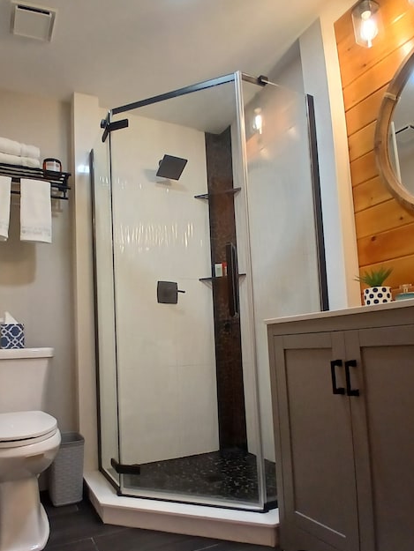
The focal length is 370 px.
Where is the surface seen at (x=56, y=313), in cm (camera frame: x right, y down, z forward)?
(-96, 25, 231)

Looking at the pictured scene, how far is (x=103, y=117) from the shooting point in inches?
102

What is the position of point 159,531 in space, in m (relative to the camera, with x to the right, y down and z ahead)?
(-0.21, 1.12, 1.51)

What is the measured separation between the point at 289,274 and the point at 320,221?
33 cm

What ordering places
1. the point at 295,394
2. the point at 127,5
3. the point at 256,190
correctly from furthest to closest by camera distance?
the point at 256,190 > the point at 127,5 > the point at 295,394

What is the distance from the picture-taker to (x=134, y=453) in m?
2.04

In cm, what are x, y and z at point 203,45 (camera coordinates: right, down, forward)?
(-3, -127, 222)

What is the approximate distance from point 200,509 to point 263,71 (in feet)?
8.19

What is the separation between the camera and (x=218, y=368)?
7.98ft

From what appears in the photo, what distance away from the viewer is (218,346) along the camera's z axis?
8.05ft

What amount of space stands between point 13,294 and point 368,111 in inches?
84.4

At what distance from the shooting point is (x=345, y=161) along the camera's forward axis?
6.38 ft

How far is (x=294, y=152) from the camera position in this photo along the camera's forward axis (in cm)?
221

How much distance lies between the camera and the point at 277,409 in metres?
1.47

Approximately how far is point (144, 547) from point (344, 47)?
2.49m

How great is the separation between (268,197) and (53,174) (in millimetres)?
1329

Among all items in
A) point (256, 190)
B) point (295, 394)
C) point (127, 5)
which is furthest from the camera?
point (256, 190)

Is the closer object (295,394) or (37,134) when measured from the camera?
(295,394)

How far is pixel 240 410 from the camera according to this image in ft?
7.12

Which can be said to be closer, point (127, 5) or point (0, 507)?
point (0, 507)

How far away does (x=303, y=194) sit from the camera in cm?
214

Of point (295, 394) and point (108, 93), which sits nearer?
point (295, 394)

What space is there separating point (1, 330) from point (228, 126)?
1881 millimetres
